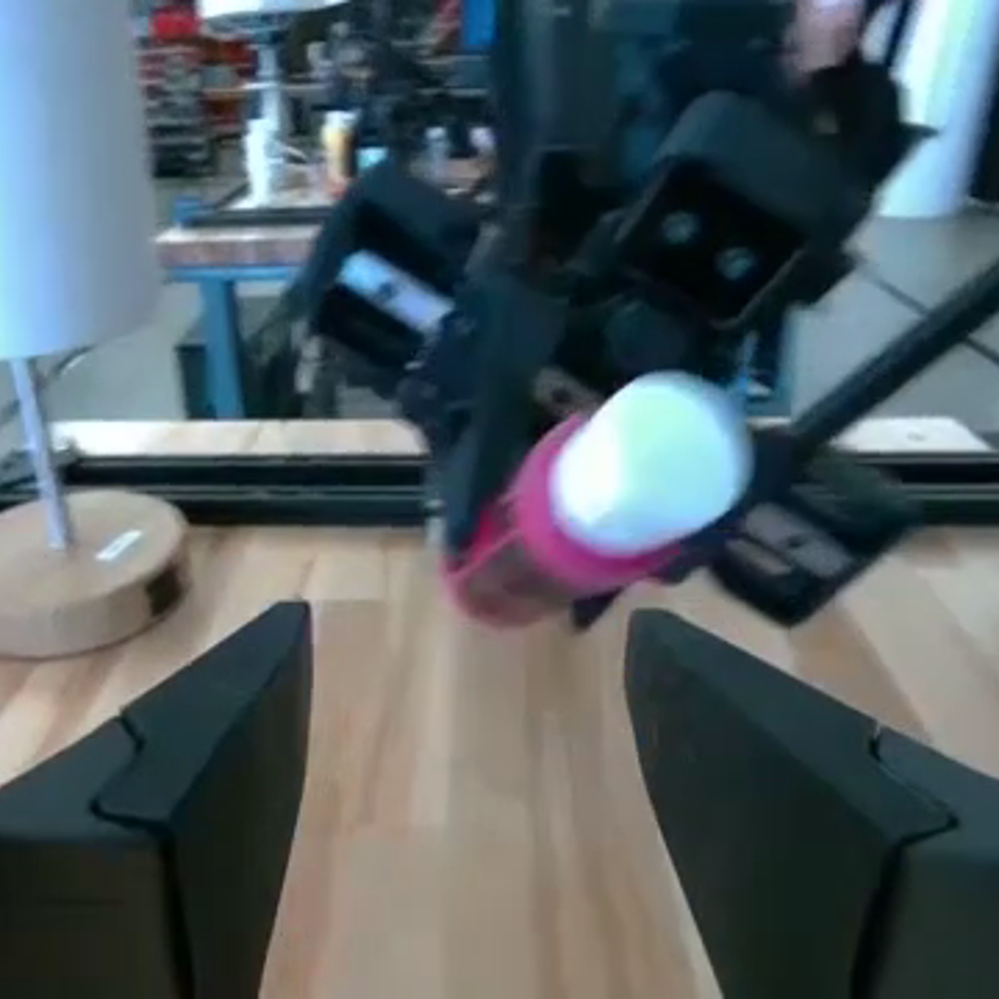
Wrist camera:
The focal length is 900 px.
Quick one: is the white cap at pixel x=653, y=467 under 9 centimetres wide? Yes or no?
yes
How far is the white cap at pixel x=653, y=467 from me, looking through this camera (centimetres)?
15.0
